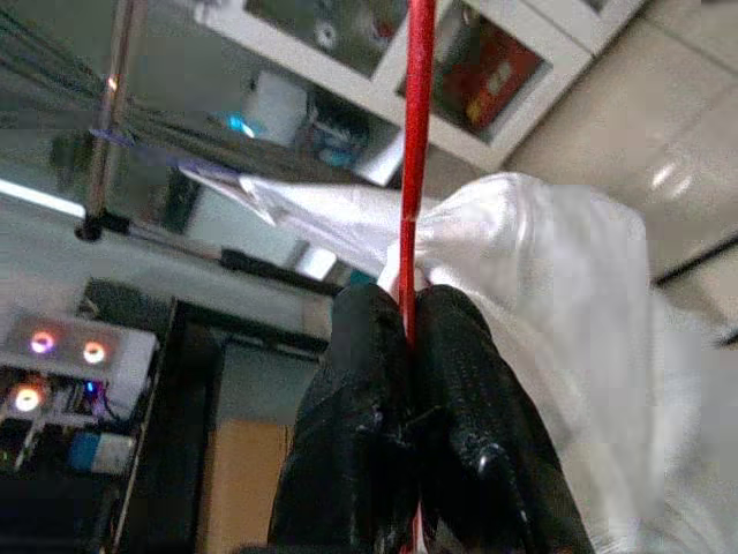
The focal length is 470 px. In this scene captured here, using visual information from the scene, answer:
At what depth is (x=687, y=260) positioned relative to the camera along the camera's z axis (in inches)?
32.37

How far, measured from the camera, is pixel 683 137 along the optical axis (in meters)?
0.881

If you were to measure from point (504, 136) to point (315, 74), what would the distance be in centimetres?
47.2

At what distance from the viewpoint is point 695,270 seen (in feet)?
2.647

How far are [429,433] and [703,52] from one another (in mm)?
1139

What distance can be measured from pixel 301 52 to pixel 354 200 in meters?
0.714

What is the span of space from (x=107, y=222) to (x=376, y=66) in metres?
0.647

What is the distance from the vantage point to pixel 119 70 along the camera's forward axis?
489 millimetres

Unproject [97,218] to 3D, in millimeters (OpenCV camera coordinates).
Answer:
(-374, -77, 643)

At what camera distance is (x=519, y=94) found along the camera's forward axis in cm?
107.8

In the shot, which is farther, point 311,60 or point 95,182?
point 311,60

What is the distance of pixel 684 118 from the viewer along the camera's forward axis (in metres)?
0.888

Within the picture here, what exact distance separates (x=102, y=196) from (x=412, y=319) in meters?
0.665

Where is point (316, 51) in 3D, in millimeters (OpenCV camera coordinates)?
(-106, -460, 958)

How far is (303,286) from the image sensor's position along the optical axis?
74.5 centimetres

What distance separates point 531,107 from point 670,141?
300 mm

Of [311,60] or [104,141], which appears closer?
[104,141]

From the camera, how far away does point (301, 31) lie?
3.131 ft

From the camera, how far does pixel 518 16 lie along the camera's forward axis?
943 millimetres

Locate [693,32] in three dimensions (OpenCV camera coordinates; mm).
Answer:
(649, -480, 923)
